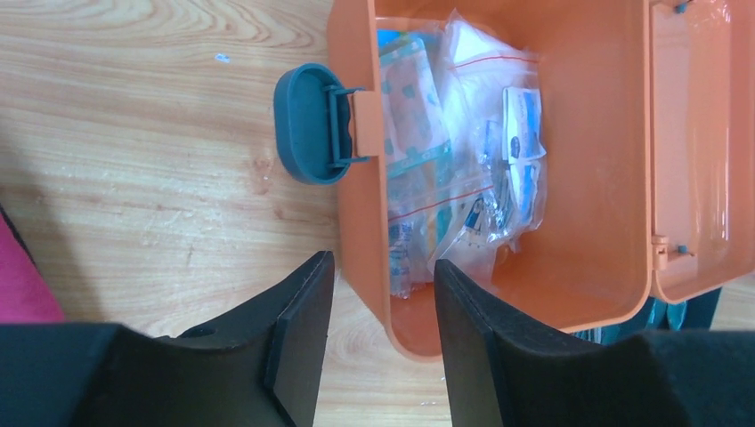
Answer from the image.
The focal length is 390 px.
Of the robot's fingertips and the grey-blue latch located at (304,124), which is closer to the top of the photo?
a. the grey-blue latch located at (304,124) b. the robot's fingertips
a
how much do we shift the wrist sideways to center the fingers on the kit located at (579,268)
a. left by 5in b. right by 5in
b
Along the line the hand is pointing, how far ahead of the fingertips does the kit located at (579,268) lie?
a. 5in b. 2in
b
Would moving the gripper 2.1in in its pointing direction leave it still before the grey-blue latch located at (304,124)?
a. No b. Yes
a
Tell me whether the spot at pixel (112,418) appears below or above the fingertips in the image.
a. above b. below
b
